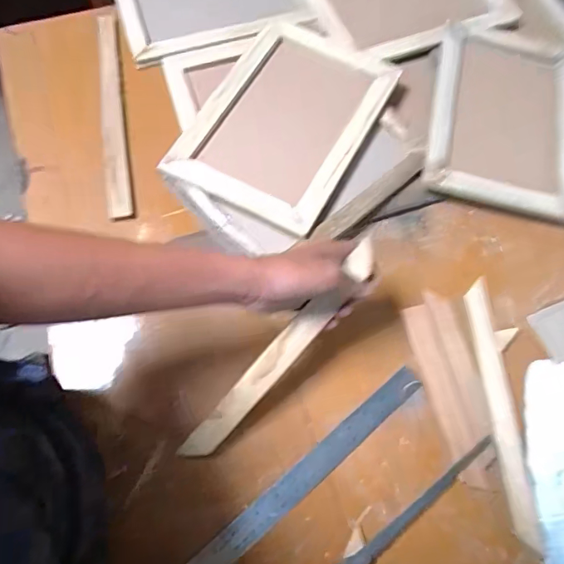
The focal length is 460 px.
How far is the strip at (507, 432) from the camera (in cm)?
50.9
